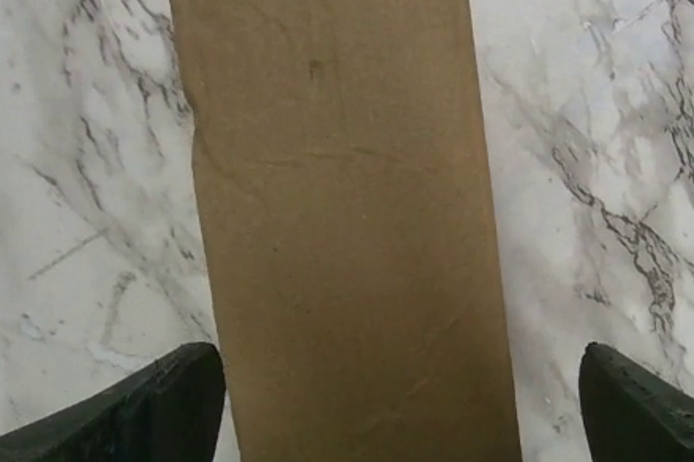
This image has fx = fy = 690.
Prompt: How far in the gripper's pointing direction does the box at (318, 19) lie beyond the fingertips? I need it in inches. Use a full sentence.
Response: In the pointing direction, the distance still to close between the jaws and the box at (318, 19) is 1.1 in.

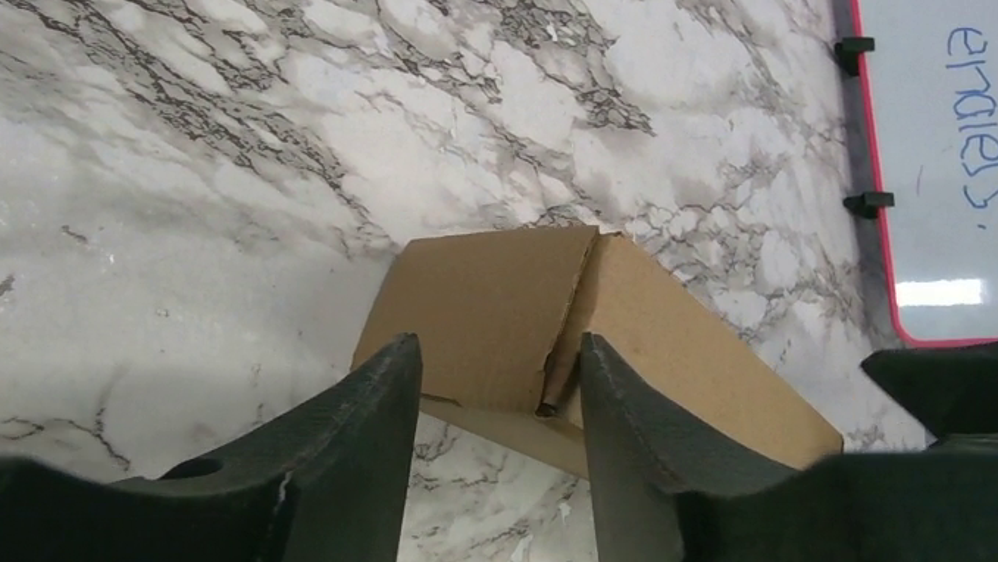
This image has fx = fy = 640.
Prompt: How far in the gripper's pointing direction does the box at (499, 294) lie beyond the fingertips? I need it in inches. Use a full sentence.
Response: In the pointing direction, the distance still to close between the jaws and the box at (499, 294) is 1.0 in.

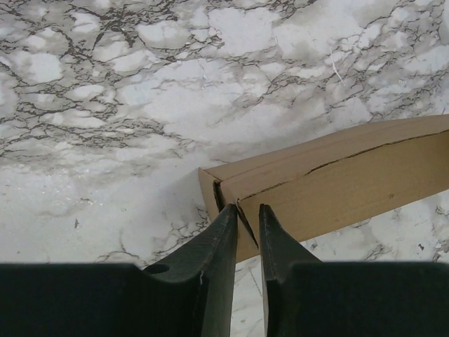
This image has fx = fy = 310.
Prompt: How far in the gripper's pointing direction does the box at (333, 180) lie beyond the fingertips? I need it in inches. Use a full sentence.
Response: In the pointing direction, the distance still to close between the jaws and the box at (333, 180) is 1.3 in.

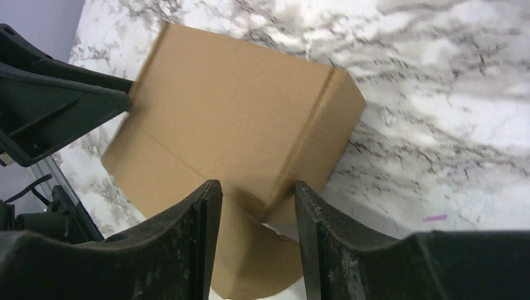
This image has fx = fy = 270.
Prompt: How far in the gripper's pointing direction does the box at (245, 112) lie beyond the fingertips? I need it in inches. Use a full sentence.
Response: In the pointing direction, the distance still to close between the jaws and the box at (245, 112) is 1.7 in.

